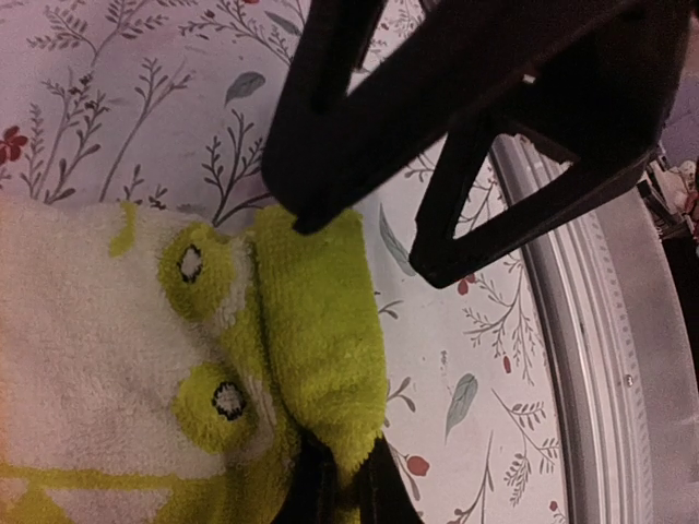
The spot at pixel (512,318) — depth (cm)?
17.3 cm
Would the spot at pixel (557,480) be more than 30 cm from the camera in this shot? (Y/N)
N
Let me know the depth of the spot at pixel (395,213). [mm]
155 mm
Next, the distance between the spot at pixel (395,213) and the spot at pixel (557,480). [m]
0.165 m
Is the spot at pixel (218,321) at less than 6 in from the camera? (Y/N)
Y
